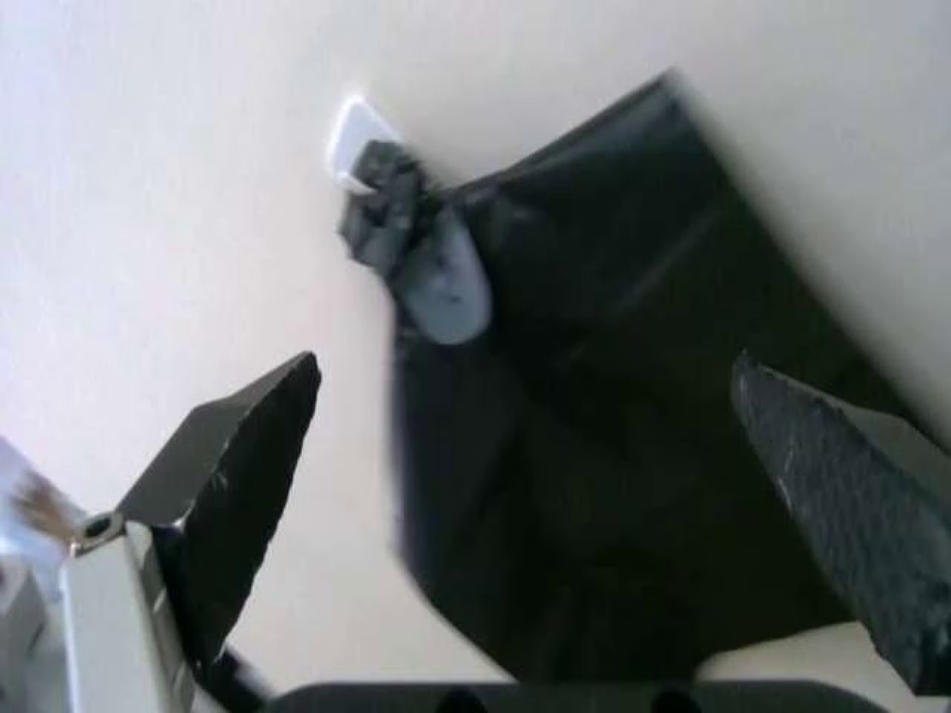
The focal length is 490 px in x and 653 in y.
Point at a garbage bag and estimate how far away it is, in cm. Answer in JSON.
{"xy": [599, 531], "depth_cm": 35.5}
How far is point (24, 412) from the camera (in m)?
0.60
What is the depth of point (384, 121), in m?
0.34
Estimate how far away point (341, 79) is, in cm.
33.8
